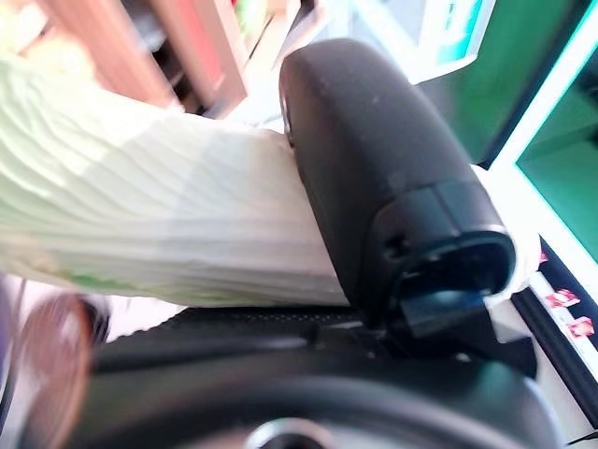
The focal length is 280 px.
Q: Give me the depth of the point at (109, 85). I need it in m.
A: The point at (109, 85) sits about 0.552 meters away.
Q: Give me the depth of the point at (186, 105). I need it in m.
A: The point at (186, 105) sits about 0.620 meters away.
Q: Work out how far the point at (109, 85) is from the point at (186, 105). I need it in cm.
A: About 14.3 centimeters apart.
